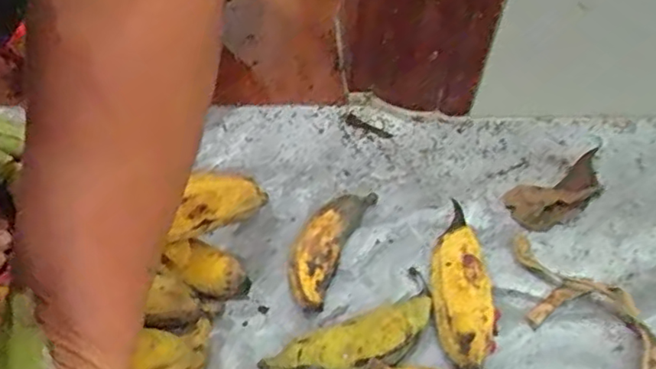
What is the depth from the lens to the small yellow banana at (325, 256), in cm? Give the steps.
Edge pixels: (355, 194), (299, 306)
Physical size across the view ≈ 9.1 cm
Size in pixels = √((355 - 299)² + (306 - 194)²) = 125 px
Focal length ≈ 610 px
Distance = focal length · physical size / size in pixels = 610 · 9.1 / 125 = 44.4 cm
